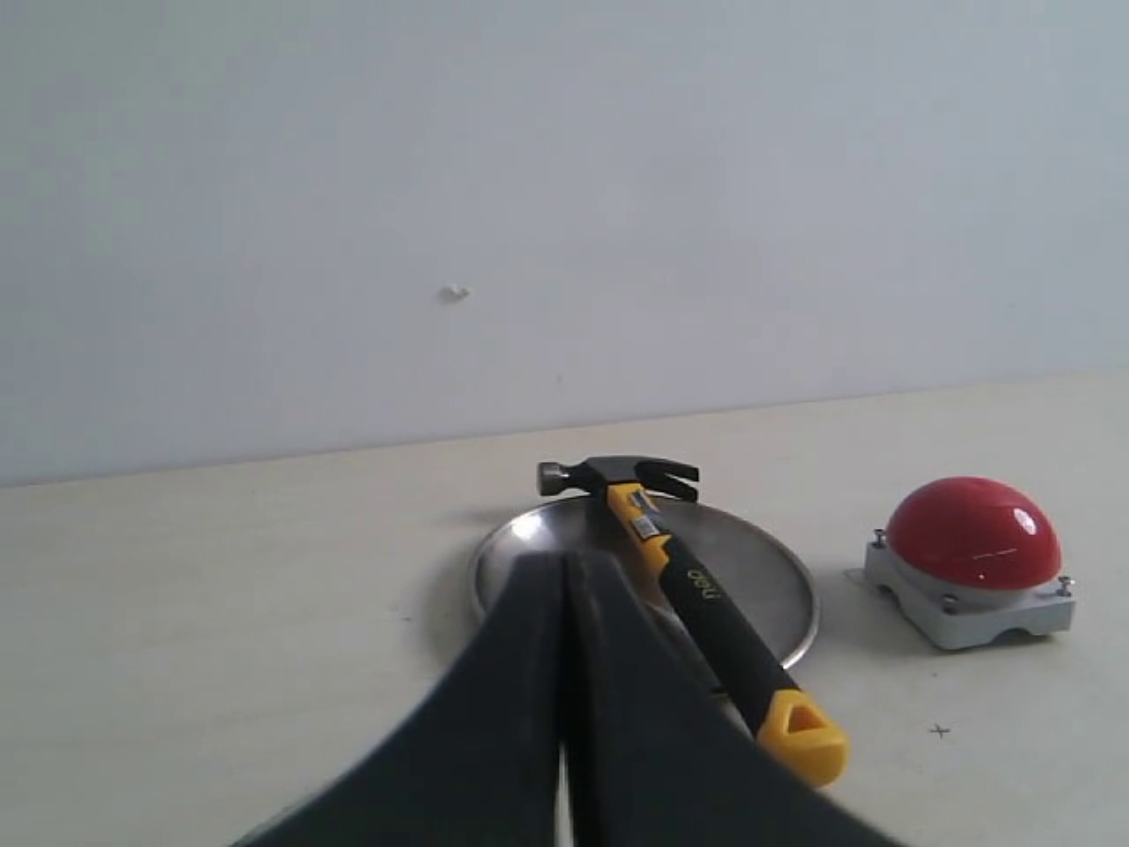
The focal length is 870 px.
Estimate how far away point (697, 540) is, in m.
0.56
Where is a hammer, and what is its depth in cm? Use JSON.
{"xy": [782, 715], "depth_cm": 37.2}
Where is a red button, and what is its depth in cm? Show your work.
Pixel: (965, 530)
Opposite edges: (973, 477), (973, 586)
Size in the image = 586 - 477 = 109 px
True size ≈ 6.5 cm
Depth = focal length × true size / size in the image = 870 × 6.5 / 109 = 51.9 cm
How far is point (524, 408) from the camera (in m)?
0.74
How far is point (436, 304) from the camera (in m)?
0.69
